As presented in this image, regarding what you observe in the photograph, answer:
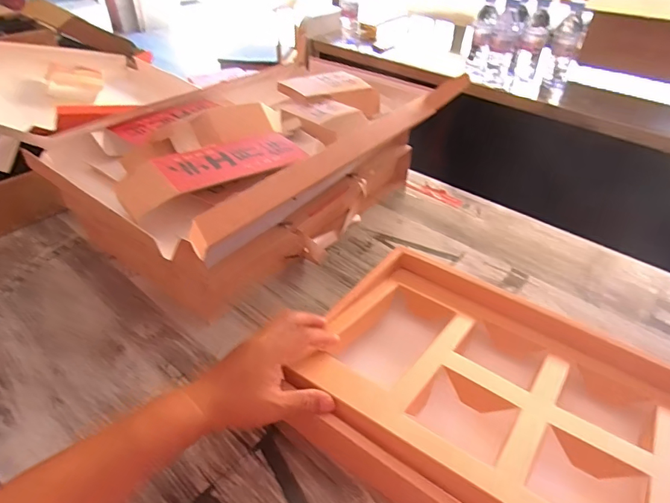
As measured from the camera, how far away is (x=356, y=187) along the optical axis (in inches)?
29.91

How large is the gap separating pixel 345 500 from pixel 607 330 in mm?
419

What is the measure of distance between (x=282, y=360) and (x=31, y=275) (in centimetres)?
47.6

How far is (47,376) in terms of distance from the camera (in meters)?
0.533

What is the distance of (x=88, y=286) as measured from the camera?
25.93 inches

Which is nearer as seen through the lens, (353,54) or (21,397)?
(21,397)

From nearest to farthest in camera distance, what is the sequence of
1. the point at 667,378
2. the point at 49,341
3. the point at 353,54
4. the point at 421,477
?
the point at 421,477
the point at 667,378
the point at 49,341
the point at 353,54

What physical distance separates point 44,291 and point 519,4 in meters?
1.120

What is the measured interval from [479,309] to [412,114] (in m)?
0.314

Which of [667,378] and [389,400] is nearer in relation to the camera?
[389,400]

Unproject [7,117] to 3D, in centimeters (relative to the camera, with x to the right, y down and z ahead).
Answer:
(-68.9, -28.2, 95.1)

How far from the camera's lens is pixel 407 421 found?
1.370 ft

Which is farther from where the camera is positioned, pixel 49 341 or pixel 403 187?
pixel 403 187

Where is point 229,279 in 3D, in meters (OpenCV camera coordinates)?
(-0.136, 0.036, 0.581)

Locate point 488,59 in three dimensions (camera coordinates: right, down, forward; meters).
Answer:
(0.378, -0.473, 1.112)

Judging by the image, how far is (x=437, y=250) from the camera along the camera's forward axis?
2.418 ft

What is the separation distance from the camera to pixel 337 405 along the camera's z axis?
0.428 m

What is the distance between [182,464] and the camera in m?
0.456

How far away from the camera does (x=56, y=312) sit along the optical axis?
2.013 feet

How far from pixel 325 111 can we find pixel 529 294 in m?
0.405

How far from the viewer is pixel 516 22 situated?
106.6 cm

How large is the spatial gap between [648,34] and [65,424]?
1.354m

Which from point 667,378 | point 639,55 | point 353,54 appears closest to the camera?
point 667,378
